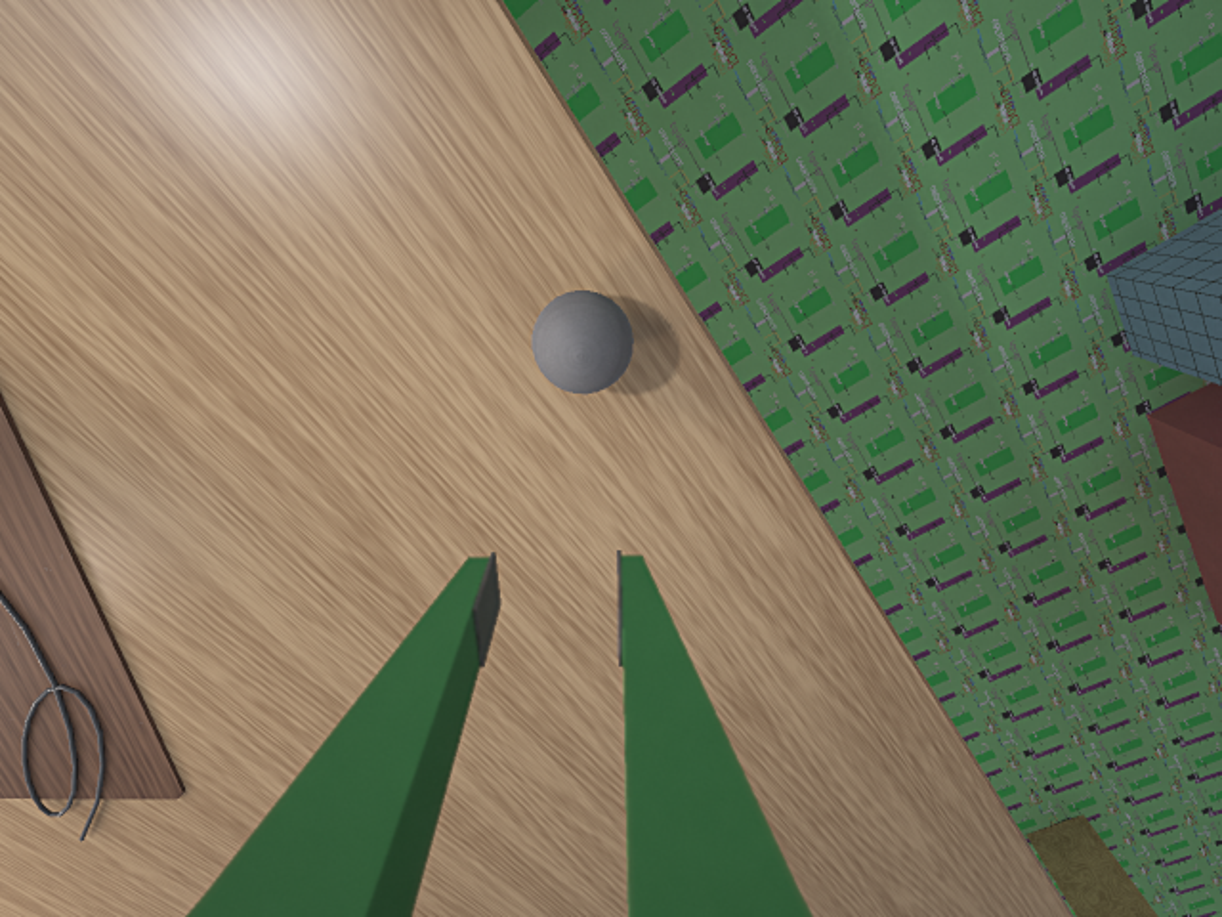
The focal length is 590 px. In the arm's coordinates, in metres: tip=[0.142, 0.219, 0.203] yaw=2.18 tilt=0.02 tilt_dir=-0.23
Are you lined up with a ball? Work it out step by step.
Ball: pixel (583, 342)
Going straight down, the gripper lands at: (593, 352)
Gap right in the image ≈ -0.004 m
Gap up in the image ≈ 0.004 m
Image right, in the arm's axes = (cos(yaw), sin(yaw)) = (cos(2.18), sin(2.18)) = (-0.572, 0.820)
Image up, in the arm's axes = (-sin(yaw), cos(yaw)) = (-0.820, -0.572)
Move = gap right · image right + gap up · image up = -0.004 · (-0.572, 0.820) + 0.004 · (-0.820, -0.572) = (-0.001, -0.006) m
Goal = tip + move = (0.142, 0.219) + (-0.001, -0.006) = (0.141, 0.213) m
Distance to move = √((-0.001)² + (-0.006)²) = 0.006 m
Lined up (within 0.02 m)? 0.006 < 0.02, so yes
